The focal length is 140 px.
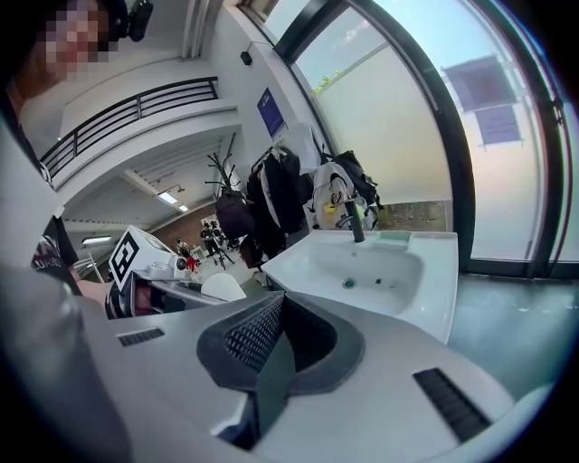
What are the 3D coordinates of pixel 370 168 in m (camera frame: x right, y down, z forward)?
(0.725, -0.527, 1.052)

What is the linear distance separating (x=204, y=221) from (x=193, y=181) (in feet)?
4.342

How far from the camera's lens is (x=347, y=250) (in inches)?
21.24

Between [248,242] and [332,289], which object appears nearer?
[332,289]

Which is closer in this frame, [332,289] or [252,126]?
[332,289]

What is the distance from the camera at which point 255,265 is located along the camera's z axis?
4.526ft

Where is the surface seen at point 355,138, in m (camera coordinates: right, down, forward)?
(0.595, -0.800, 1.028)

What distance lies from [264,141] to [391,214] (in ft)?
5.512

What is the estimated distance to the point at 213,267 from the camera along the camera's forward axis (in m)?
3.731

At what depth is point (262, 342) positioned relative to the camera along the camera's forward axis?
2.83 inches

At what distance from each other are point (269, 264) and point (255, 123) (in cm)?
175.0

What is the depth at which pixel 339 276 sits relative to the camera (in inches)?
22.13

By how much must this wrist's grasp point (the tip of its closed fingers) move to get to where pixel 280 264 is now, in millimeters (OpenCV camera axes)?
(-35, 122, 534)

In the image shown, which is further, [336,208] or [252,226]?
[252,226]

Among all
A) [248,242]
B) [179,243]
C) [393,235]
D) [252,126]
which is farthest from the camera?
[179,243]

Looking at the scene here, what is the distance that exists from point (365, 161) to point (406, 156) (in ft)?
1.153

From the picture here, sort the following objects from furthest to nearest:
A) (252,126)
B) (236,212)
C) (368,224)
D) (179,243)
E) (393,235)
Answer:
(179,243), (252,126), (236,212), (368,224), (393,235)

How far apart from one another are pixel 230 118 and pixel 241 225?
1840mm

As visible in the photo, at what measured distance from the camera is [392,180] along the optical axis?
94.6cm

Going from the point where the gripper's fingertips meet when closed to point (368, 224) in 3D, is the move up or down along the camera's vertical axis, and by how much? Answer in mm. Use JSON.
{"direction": "up", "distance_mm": 73}

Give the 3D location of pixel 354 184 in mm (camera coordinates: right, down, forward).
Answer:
(410, -270, 789)

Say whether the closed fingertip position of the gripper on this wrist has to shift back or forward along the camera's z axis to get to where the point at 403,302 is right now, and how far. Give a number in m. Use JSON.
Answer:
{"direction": "forward", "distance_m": 0.193}

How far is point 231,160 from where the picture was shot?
2760 millimetres

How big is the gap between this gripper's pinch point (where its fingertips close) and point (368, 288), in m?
0.475

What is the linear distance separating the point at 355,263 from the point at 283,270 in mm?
307

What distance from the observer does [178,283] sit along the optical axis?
13.6cm

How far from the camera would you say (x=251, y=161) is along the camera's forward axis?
6.447ft
